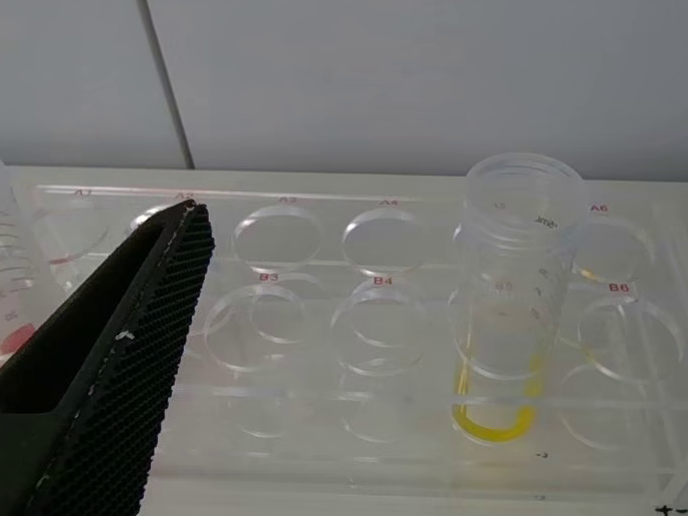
**Question:** What's the z-distance of the yellow tube at 514,293 from the camera? (Unit: cm) Use a full sentence.
**Answer:** From the lens, the yellow tube at 514,293 is about 16 cm away.

**Question:** the point at 378,323 further from lens than the point at 239,188
**Answer:** no

**Question:** Do you think the point at 684,429 or the point at 330,26 is closer to the camera? Use a full sentence.
**Answer:** Of the point at 684,429 and the point at 330,26, the camera is closer to the point at 684,429.

**Question:** Which object lies further away from the lens, the point at 467,76 or the point at 327,353? Use a full sentence.
**Answer:** In this photo, of the point at 467,76 and the point at 327,353, the more distant one is the point at 467,76.

**Question:** What's the camera's distance to the point at 656,199? (Unit: cm) Use a full sentence.
**Answer:** In this image, the depth of the point at 656,199 is roughly 32 cm.

